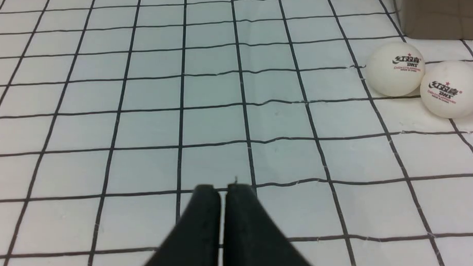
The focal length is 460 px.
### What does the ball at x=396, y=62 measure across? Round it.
~4 cm

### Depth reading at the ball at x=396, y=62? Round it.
~32 cm

